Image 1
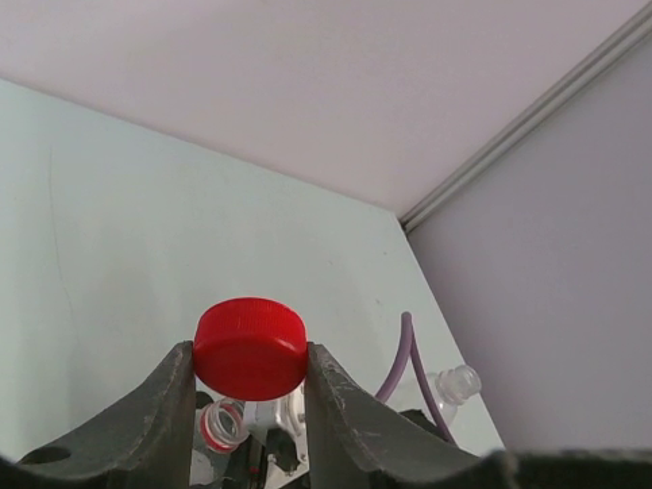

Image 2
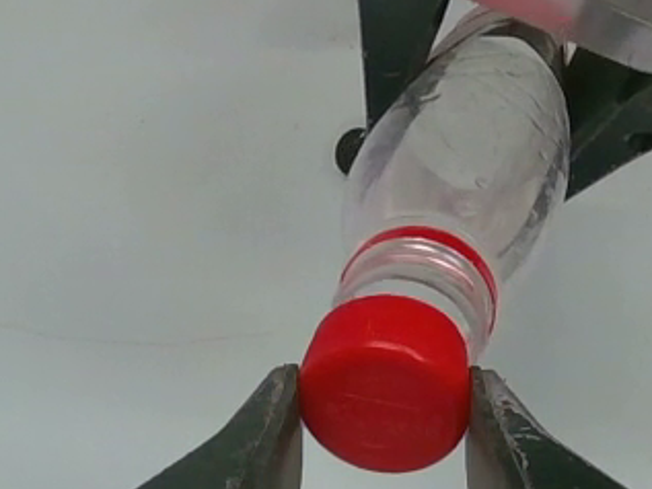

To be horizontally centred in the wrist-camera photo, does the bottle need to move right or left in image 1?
left
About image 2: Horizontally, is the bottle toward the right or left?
right
